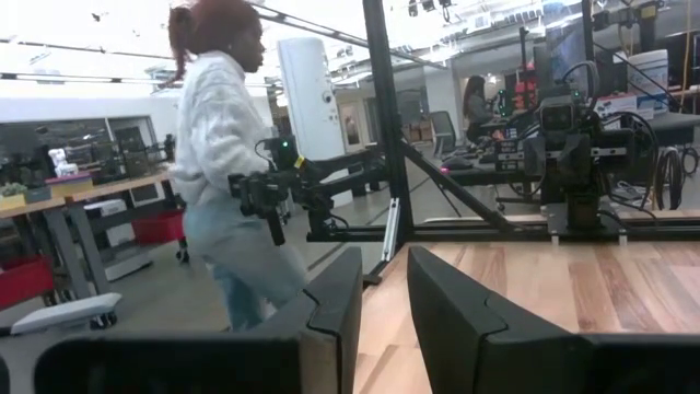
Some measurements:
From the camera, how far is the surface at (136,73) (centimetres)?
467.4

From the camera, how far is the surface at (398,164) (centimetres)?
79.8

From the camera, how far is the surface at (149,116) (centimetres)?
484.2

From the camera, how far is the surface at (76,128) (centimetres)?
440.2

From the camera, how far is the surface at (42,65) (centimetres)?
417.4

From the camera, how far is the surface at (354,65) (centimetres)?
505.1

